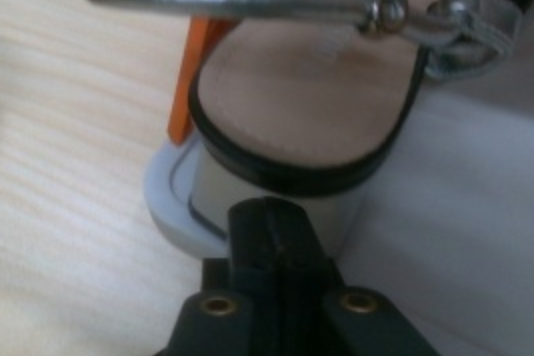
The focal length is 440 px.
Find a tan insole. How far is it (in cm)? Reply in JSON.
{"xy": [305, 83], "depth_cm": 10.3}
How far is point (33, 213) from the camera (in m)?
0.163
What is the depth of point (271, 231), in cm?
8.7
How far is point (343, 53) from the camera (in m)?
0.108
